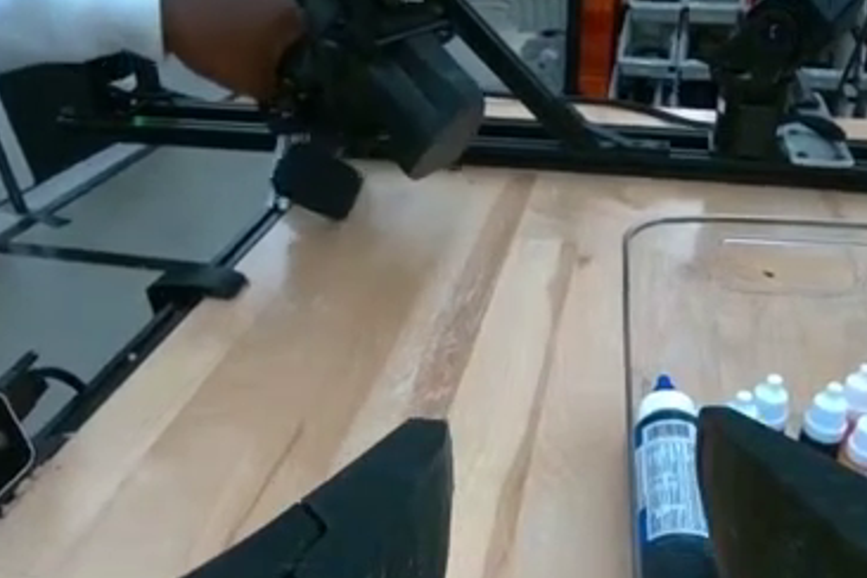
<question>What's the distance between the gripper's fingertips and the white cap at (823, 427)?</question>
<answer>257 millimetres</answer>
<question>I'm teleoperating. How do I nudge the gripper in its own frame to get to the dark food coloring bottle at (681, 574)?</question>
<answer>Right 55 millimetres, down 136 millimetres and forward 135 millimetres</answer>
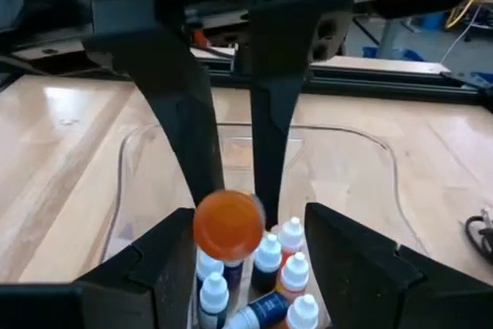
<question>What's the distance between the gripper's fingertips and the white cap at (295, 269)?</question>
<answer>114 millimetres</answer>
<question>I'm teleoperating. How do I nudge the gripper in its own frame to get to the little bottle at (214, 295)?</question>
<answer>Left 14 millimetres, down 89 millimetres and forward 62 millimetres</answer>
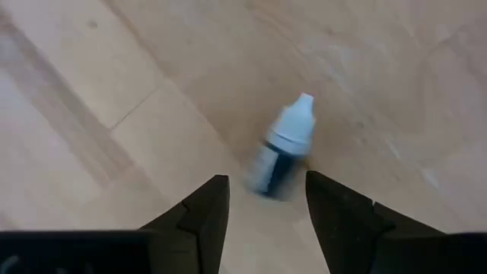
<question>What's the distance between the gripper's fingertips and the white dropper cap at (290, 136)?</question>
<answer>22 millimetres</answer>
